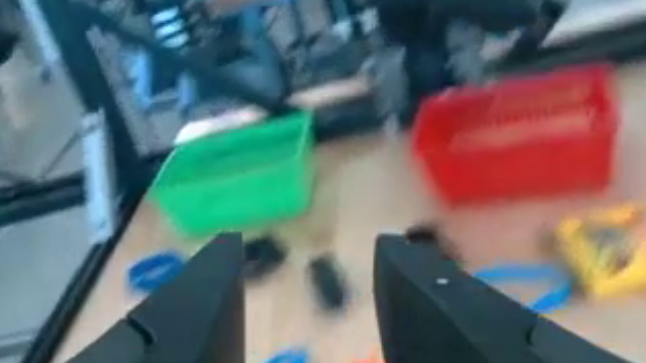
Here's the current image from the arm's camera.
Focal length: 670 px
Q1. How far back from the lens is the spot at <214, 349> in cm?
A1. 7.0 cm.

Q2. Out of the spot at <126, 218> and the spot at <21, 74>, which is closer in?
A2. The spot at <126, 218>.

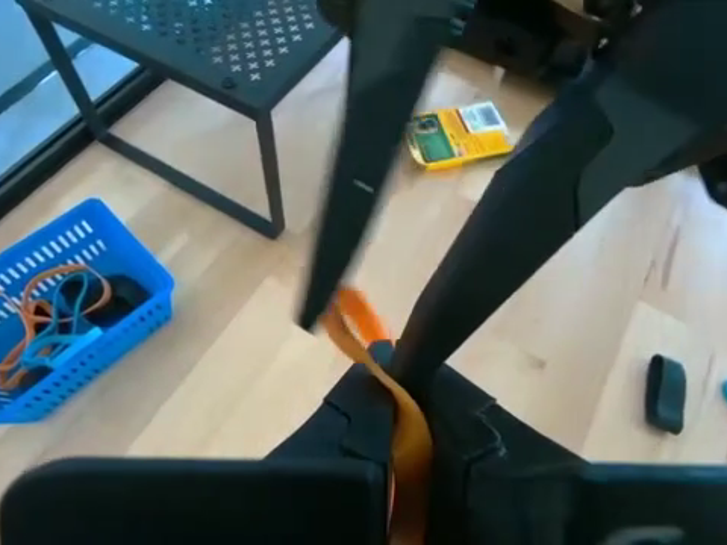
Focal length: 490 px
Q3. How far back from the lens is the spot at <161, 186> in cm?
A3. 46.2 cm.

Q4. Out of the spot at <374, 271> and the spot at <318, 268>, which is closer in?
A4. The spot at <318, 268>.

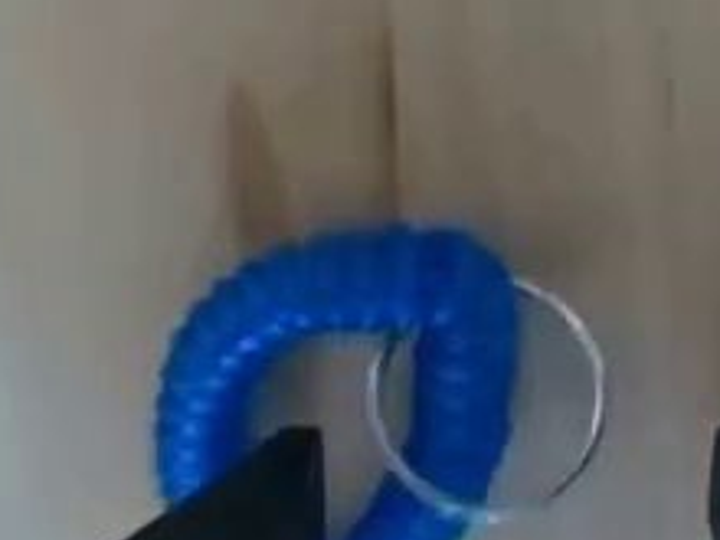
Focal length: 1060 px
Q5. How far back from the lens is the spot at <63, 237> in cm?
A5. 11.9 cm.

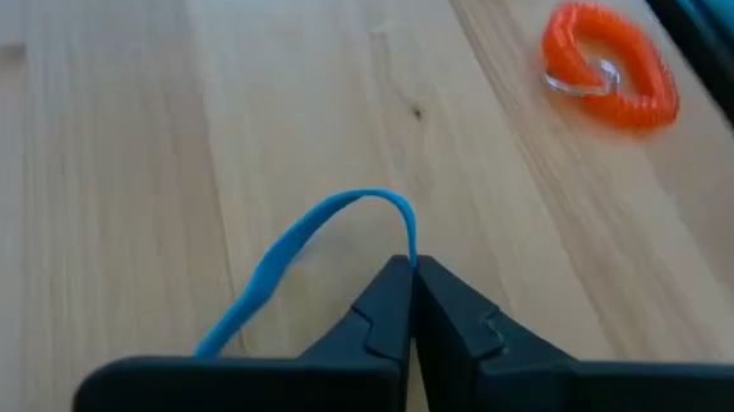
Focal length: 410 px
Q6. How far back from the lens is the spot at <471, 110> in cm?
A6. 14.2 cm.

